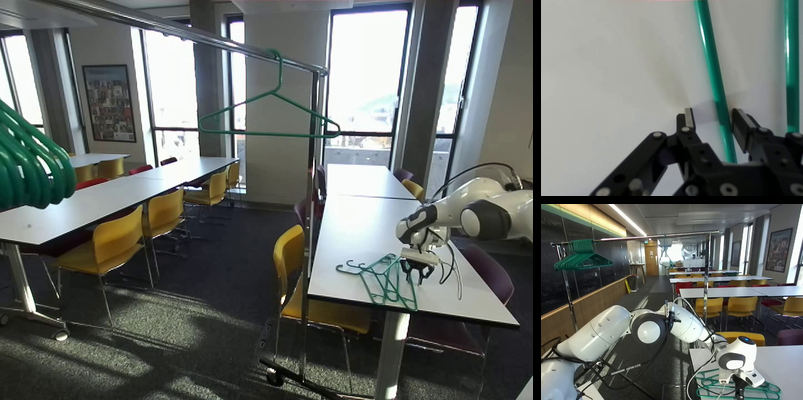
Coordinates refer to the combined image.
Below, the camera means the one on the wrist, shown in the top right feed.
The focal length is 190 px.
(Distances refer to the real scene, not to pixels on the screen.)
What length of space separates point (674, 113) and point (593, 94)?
0.072m

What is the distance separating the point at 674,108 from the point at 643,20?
75 millimetres

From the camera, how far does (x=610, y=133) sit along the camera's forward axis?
0.175m

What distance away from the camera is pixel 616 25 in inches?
5.58

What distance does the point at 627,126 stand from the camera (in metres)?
0.172

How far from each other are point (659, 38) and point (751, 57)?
7.5cm

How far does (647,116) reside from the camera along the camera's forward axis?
168 millimetres

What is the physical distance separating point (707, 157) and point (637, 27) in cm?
10.6

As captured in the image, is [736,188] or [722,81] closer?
[736,188]

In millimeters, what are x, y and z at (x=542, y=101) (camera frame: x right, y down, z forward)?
(-113, 3, 165)

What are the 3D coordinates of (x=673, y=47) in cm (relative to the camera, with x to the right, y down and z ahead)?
(0.1, -4.0, 14.6)

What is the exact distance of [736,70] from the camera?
0.152 m

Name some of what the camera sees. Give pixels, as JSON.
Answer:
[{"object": "hanger", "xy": [712, 61]}]

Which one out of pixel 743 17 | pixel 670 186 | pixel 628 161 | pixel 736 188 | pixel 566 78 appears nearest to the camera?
pixel 736 188

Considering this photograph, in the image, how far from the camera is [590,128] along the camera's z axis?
0.174 meters

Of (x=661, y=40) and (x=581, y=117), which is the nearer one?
(x=661, y=40)

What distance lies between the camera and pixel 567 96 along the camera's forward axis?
0.163 metres

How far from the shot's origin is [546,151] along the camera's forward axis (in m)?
0.183
